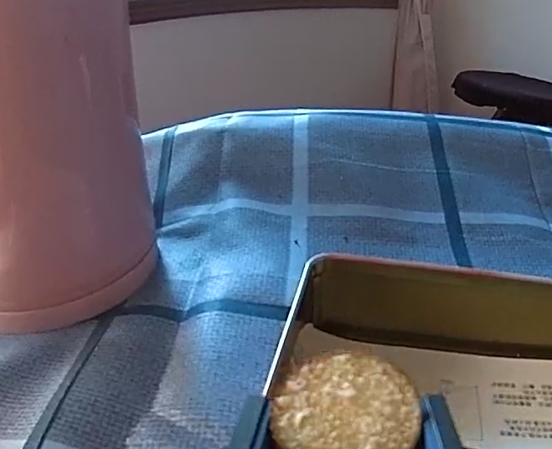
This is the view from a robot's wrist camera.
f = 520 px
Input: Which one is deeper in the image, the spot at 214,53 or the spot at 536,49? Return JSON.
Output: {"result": "spot at 536,49"}
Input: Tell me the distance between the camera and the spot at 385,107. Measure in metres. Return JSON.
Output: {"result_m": 2.36}
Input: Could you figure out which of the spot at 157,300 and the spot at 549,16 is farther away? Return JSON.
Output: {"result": "spot at 549,16"}
